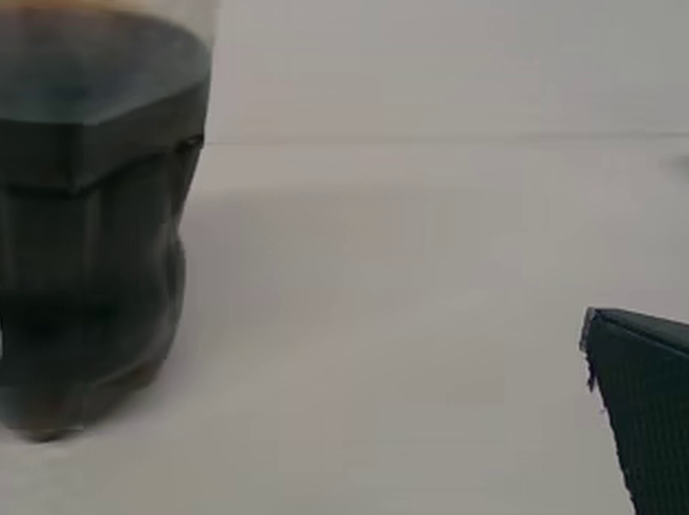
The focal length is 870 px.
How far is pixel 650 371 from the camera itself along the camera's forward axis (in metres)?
0.095

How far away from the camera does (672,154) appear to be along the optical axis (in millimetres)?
349

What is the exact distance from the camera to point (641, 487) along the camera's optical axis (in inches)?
3.78

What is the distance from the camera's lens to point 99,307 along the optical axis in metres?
0.163

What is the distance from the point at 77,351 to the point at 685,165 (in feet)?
0.849

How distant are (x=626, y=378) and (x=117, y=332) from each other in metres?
0.102

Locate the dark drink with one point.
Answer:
[44,200]

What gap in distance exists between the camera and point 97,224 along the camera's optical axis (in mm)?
151

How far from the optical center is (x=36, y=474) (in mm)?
174

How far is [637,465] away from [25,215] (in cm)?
10.1

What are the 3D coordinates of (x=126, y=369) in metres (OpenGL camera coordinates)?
(-0.045, -0.023, -0.176)

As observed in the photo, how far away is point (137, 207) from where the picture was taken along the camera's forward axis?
0.513ft

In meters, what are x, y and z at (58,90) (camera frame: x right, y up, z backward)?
(-0.045, 0.027, -0.135)

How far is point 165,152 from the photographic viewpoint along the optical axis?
156 millimetres

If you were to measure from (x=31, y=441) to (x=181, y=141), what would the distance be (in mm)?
74
